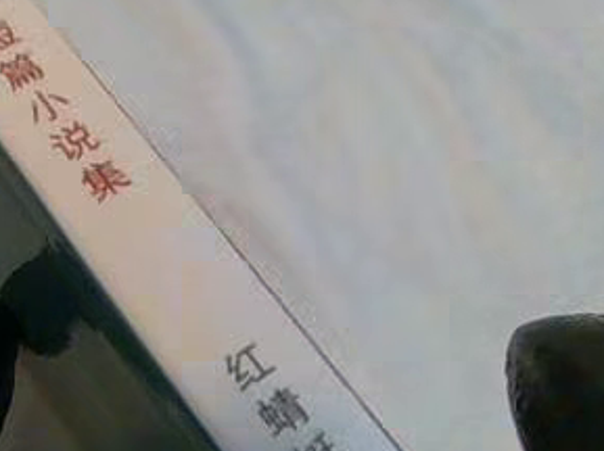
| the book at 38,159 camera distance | 3.4 inches |
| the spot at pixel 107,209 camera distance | 3.3 inches |
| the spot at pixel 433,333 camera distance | 10.0 inches |
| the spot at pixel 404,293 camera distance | 10.2 inches |
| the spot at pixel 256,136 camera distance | 10.9 inches |
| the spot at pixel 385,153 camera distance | 11.5 inches |
